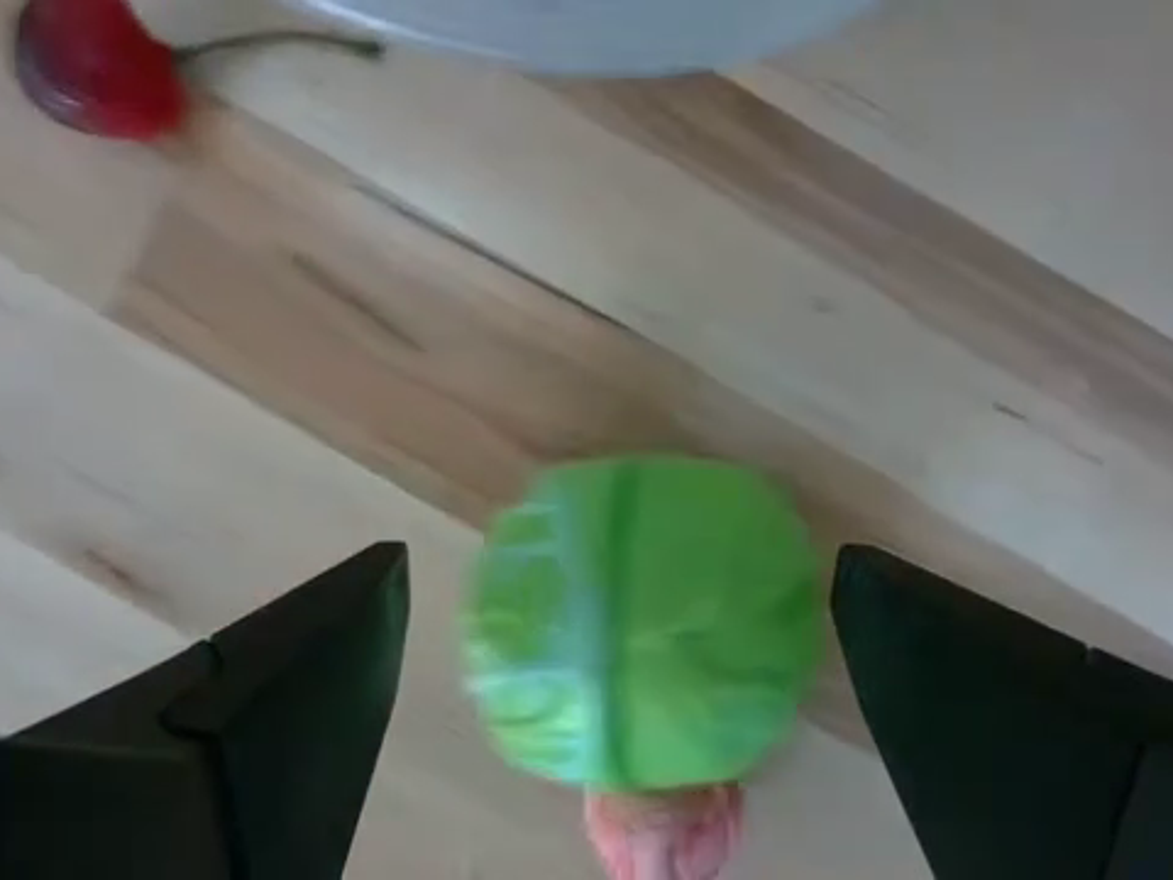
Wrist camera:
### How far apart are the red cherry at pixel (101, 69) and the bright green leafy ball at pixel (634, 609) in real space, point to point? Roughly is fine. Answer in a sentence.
Taking depth into account, the red cherry and the bright green leafy ball are 11 centimeters apart.

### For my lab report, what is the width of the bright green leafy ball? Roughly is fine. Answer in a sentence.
The estimated width of the bright green leafy ball is 5 centimeters.

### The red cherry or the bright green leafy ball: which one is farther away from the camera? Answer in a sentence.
Comparing the bright green leafy ball and the red cherry, the more distant object is the red cherry.

